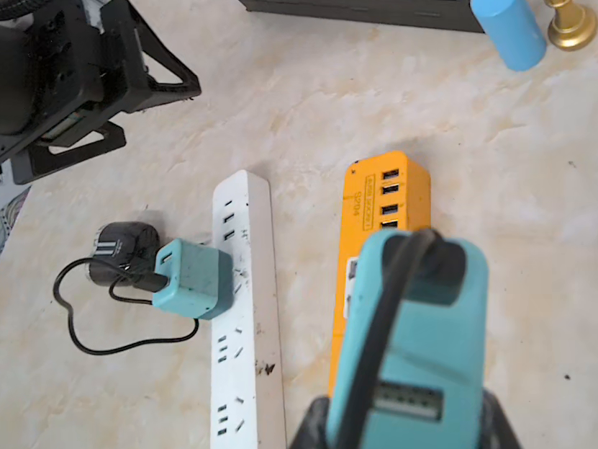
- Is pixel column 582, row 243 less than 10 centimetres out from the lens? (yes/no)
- no
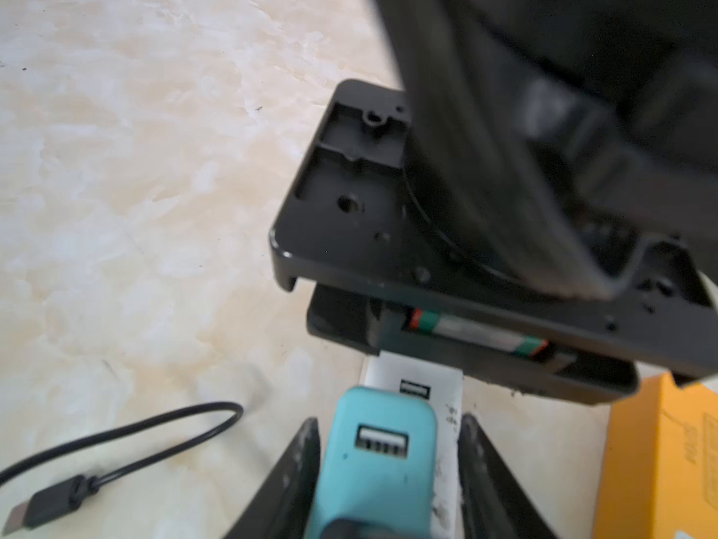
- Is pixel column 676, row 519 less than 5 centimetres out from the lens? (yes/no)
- no
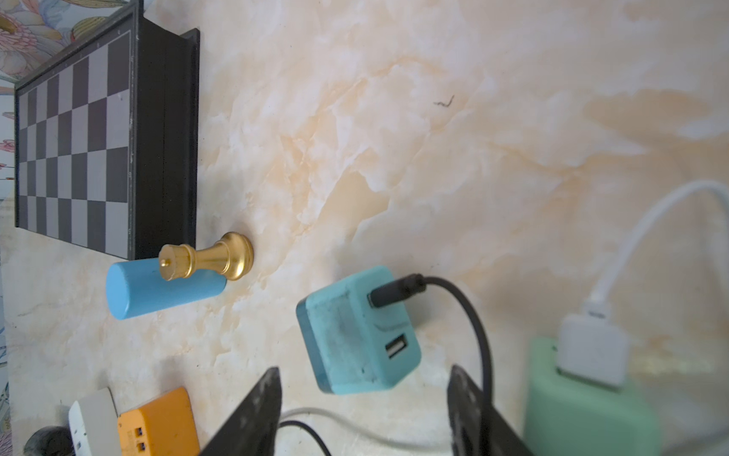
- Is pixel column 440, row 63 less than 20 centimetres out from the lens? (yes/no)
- yes
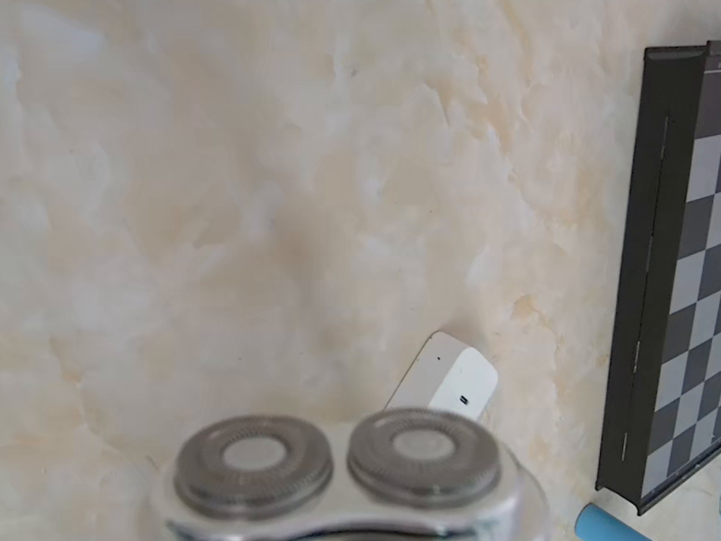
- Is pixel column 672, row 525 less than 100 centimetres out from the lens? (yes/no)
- yes
